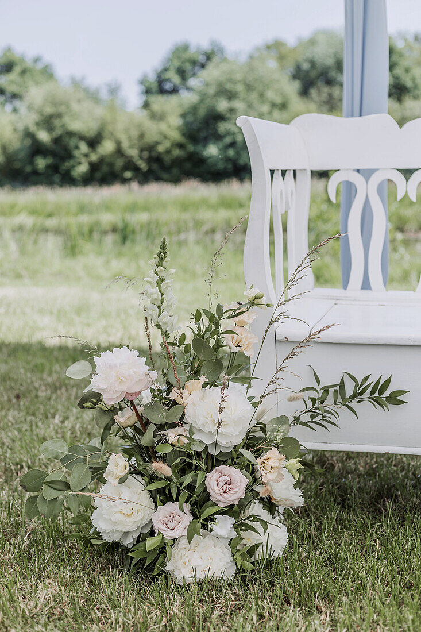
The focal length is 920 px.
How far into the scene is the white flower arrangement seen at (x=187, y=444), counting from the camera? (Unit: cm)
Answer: 190.7
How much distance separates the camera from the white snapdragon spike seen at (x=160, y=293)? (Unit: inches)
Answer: 76.0
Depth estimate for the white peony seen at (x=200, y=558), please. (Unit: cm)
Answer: 189.7
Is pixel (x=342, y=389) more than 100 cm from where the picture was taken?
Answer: Yes.
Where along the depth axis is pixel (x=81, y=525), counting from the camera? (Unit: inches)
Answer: 86.0
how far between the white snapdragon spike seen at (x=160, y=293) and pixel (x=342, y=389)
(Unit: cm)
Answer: 44.3
